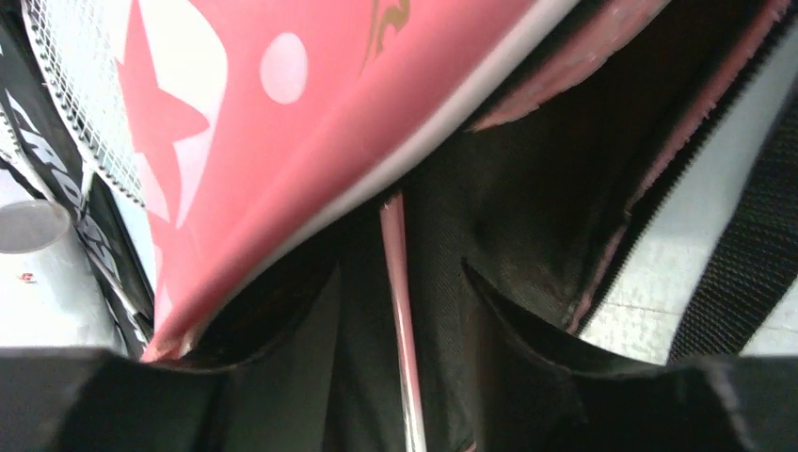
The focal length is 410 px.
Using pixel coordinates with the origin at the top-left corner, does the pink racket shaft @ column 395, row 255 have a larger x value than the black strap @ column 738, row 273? no
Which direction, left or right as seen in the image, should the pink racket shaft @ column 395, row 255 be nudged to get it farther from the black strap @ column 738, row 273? left
